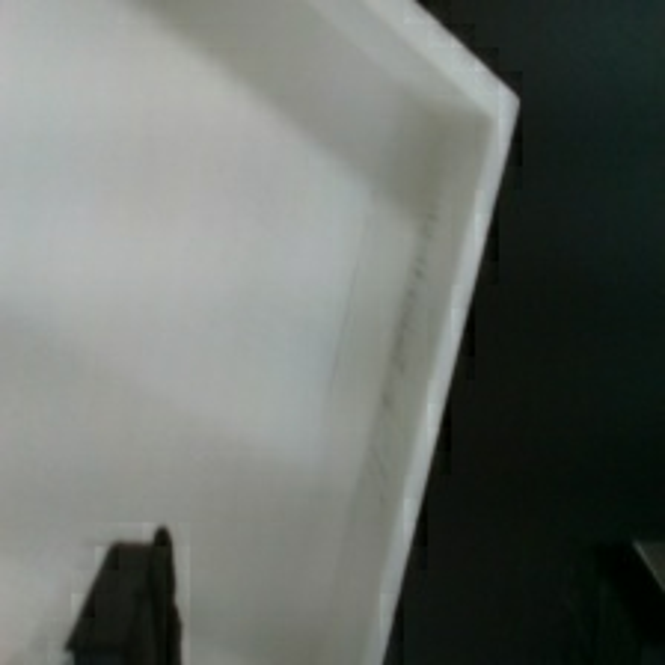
Work out how far the spot at pixel (x=437, y=601) is from the camera's viewpoint. Measure in centimetres. Tell me briefly. Answer: Seen from the camera, the spot at pixel (x=437, y=601) lies at a depth of 16.7 cm.
The spot at pixel (x=467, y=532) to the spot at pixel (x=485, y=375), how far in centimetres? Tell me briefly. Answer: The spot at pixel (x=467, y=532) and the spot at pixel (x=485, y=375) are 3.3 cm apart.
How far away does the spot at pixel (x=503, y=529) sit from the point where this was shot in centimetres? Tell me briefly. Answer: Along the camera's viewing axis, the spot at pixel (x=503, y=529) is 17.0 cm out.
Please tell me the depth of the spot at pixel (x=512, y=512) as seen from the camera. Measure in centimetres. Tell me briefly. Answer: The camera is separated from the spot at pixel (x=512, y=512) by 16.9 cm.
